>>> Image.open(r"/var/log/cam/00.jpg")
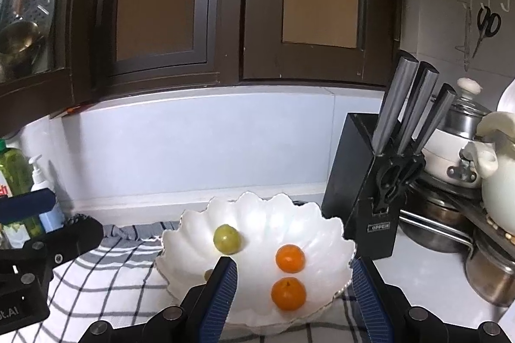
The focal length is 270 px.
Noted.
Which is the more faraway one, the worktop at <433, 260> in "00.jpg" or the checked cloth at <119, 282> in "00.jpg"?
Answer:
The worktop.
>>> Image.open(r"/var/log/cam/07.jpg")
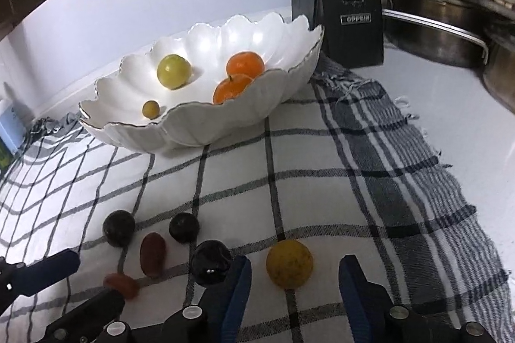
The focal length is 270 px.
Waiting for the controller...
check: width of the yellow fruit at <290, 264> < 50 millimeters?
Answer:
Yes.
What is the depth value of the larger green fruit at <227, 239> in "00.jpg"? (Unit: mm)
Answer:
Roughly 406 millimeters.
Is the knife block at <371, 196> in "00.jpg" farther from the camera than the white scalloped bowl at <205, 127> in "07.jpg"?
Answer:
Yes.
